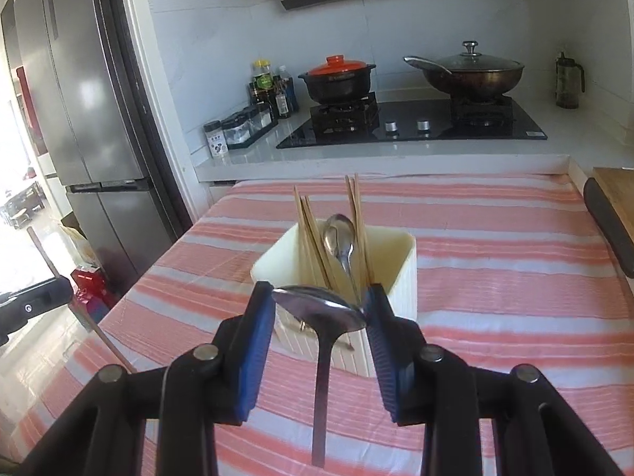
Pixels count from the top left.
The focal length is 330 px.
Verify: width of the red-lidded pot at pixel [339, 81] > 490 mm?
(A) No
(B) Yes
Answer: A
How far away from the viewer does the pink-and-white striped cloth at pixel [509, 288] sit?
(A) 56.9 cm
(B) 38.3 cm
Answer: B
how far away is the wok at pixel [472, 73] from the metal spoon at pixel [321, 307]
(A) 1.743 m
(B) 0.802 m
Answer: B
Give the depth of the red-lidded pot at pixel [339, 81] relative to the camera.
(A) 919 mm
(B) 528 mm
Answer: A
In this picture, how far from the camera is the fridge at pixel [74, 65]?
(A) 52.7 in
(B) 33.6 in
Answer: B
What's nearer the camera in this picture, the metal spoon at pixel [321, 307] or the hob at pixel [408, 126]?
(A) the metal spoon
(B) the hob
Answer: A
